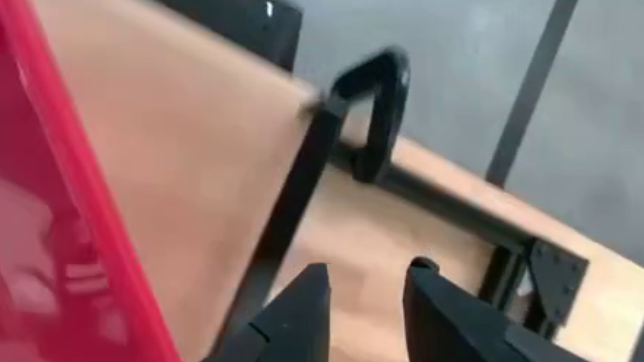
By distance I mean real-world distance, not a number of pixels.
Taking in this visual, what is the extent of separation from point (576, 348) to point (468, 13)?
111.3 centimetres

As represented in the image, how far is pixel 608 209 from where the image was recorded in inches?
57.25

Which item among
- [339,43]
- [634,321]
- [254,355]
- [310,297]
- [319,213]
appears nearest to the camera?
[254,355]

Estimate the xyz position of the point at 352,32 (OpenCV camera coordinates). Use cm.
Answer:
(8.0, -38.2, 123.8)

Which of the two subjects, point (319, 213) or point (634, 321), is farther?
point (634, 321)

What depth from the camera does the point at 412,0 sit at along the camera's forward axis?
4.213ft

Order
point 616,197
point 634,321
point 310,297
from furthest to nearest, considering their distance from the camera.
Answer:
point 616,197 → point 634,321 → point 310,297

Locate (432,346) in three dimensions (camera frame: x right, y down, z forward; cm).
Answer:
(2.0, 3.0, 8.4)

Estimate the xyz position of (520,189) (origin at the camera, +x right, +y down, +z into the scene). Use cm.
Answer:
(57.4, 2.4, 135.9)

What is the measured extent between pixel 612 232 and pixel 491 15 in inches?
30.40

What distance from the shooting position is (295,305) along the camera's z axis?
0.080m

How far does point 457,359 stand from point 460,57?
1.353 meters

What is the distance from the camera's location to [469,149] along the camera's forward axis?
4.364 ft

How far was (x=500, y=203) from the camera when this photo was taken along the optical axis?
386 millimetres

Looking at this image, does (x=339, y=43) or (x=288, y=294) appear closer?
(x=288, y=294)

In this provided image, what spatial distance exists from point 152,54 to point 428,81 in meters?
1.206

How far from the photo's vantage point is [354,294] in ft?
1.188

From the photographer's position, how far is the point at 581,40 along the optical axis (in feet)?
4.633

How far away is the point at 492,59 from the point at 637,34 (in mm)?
523

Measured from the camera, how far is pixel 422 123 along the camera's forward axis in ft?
4.234

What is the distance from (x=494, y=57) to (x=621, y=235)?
70.4 centimetres

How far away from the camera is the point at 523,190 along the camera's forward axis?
136.0 centimetres
